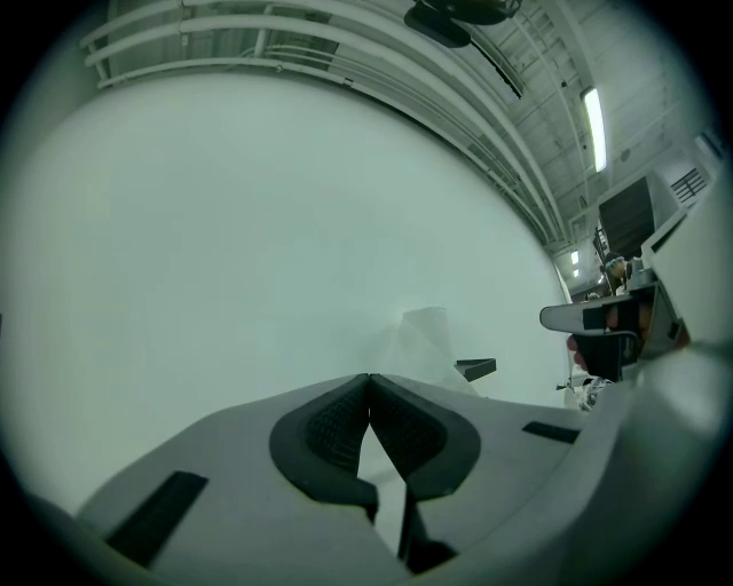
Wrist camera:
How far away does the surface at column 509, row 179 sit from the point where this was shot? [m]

about 1.389 m

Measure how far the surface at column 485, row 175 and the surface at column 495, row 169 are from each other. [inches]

about 5.0 in

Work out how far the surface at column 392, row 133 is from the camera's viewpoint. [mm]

about 729 mm

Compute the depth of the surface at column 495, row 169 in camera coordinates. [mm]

about 1317 mm

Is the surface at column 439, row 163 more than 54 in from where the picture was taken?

no

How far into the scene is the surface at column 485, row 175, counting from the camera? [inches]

about 55.3 in

